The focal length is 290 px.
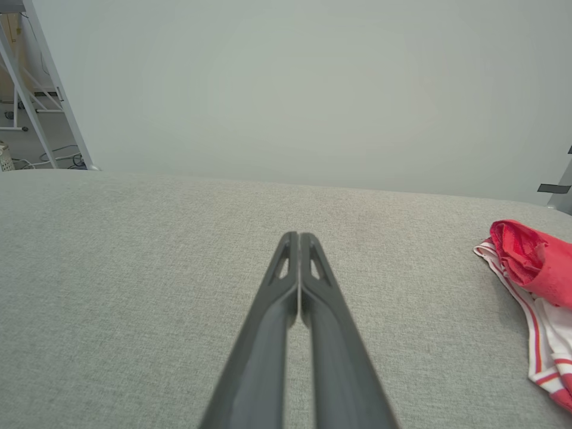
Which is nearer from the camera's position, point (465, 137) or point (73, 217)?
point (73, 217)

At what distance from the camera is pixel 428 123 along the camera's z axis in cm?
60.8

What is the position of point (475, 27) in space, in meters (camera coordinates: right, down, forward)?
(0.337, -0.333, 0.502)

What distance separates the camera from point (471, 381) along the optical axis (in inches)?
8.24

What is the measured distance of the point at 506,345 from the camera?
0.231 m

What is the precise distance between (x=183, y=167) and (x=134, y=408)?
667 mm

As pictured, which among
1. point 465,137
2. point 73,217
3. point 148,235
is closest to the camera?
point 148,235

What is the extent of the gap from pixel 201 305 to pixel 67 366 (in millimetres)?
109

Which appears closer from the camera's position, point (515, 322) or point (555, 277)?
point (555, 277)

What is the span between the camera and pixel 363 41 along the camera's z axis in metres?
0.547

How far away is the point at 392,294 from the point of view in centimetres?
27.5

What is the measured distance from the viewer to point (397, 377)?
0.696 feet

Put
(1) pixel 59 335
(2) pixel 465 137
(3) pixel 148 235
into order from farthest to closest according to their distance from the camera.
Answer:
(2) pixel 465 137
(3) pixel 148 235
(1) pixel 59 335

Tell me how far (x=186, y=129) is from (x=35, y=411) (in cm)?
63.4

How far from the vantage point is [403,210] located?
409 millimetres

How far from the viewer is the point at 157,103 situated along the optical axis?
69.8cm

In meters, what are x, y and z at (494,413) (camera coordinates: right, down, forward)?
(0.143, 0.137, 0.192)

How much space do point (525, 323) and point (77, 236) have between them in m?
0.478

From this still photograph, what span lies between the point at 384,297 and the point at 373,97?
0.466 meters

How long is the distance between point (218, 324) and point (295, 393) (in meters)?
0.085

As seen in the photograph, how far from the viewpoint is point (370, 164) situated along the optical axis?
0.680m

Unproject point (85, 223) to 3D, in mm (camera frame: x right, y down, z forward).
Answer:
(-258, 11, 373)

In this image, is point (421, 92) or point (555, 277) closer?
point (555, 277)
